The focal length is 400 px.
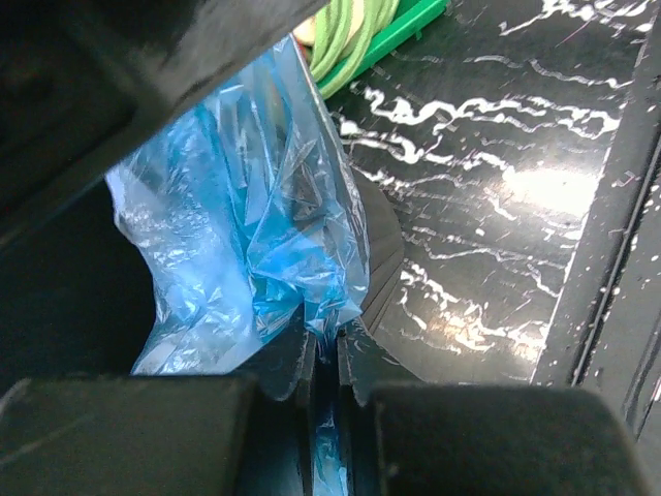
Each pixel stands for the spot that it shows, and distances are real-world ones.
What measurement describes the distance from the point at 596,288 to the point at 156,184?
417mm

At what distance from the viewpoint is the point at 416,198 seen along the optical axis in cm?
43.3

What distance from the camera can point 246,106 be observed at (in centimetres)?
12.2

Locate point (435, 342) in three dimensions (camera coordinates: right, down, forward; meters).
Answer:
(0.114, 0.100, 0.445)

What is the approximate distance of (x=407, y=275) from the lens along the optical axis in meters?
0.45

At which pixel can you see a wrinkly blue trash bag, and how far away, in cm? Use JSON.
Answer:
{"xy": [243, 233], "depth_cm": 13.4}

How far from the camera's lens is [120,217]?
0.14 m

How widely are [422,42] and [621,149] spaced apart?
0.716ft

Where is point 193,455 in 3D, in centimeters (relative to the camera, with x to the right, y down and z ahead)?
(-1.2, 1.7, 3.4)

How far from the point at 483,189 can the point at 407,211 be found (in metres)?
0.08

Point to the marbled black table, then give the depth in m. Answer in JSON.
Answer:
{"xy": [485, 207], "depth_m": 0.413}

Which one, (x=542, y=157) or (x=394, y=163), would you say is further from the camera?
(x=394, y=163)

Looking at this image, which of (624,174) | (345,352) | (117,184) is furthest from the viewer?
(624,174)

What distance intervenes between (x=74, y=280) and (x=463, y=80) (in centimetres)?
38.4

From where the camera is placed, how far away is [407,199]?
43.6cm

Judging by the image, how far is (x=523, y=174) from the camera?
15.66 inches

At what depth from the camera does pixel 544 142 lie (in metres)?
0.39

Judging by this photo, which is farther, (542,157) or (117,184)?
(542,157)

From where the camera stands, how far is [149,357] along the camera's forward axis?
161 millimetres
